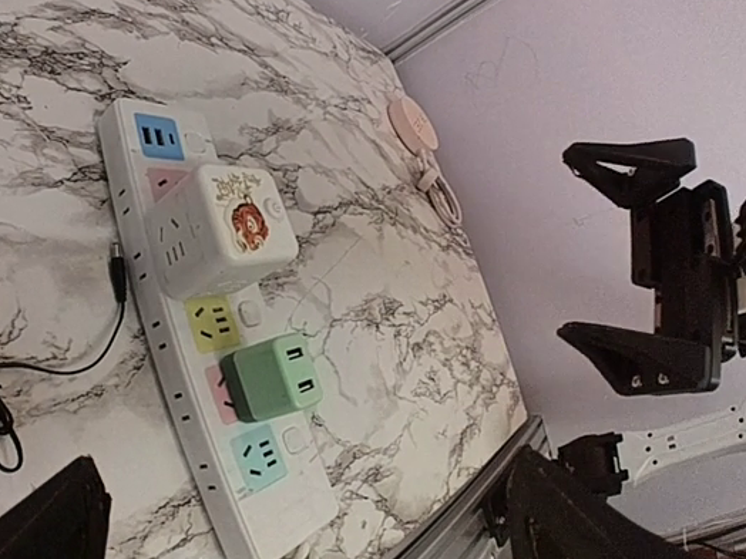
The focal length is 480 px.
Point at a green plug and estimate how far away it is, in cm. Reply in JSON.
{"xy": [272, 381], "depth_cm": 23.8}
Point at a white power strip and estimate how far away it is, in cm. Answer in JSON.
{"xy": [259, 471], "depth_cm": 24.9}
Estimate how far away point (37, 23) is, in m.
0.295
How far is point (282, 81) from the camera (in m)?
0.524
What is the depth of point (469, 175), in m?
0.813
